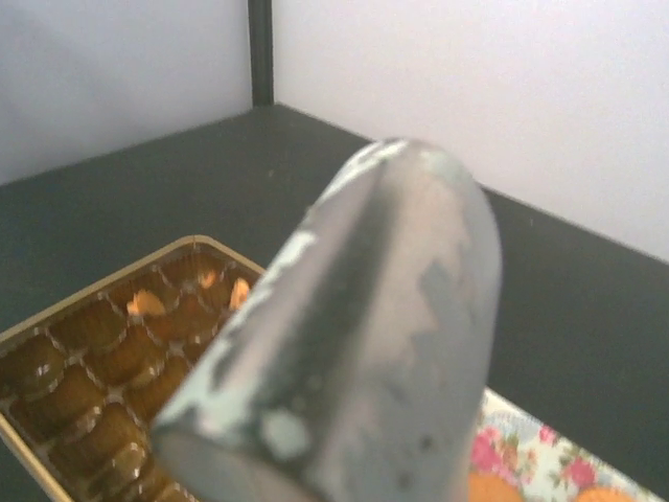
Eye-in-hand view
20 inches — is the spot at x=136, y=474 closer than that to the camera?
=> yes
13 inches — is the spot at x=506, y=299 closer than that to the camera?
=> no
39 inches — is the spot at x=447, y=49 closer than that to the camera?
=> yes
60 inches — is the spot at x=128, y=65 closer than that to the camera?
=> yes
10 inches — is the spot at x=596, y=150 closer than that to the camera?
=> no
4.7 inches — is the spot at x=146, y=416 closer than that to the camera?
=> no
